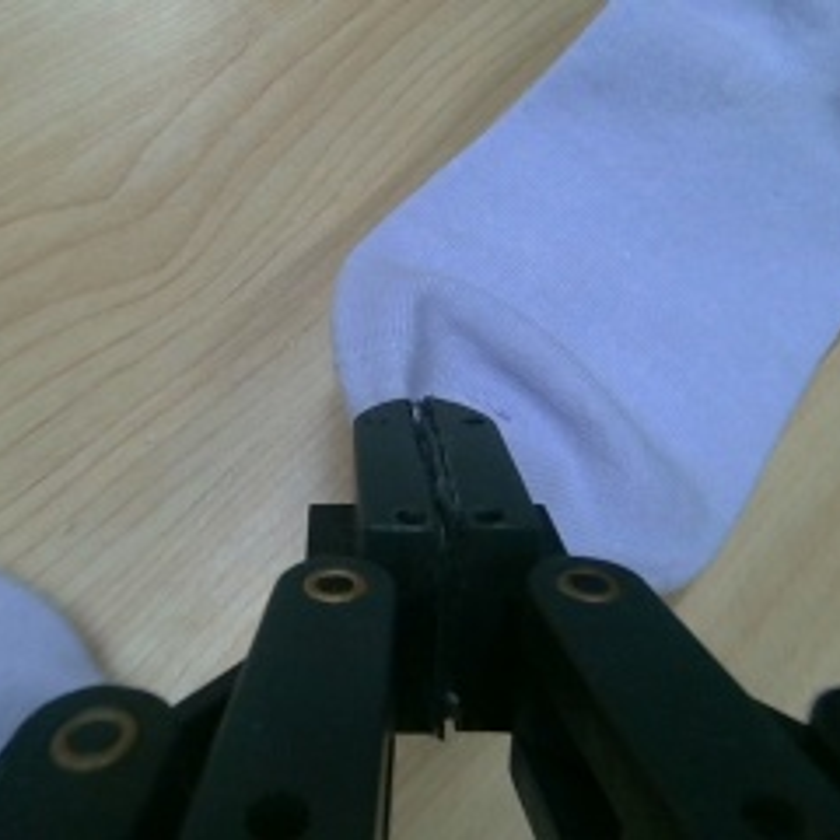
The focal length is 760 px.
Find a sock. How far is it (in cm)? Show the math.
Position in the image: (614, 278)
Endpoints: (532, 90), (836, 331)
Span in the image = √((836 − 532)² + (331 − 90)²) = 388 px
Actual span ≈ 9.0 cm
Depth = focal length × actual span ÷ span in the image = 760 × 9.0 ÷ 388 = 17.6 cm
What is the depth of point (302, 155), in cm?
18.9
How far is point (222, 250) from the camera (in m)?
0.18
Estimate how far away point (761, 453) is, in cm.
15.9
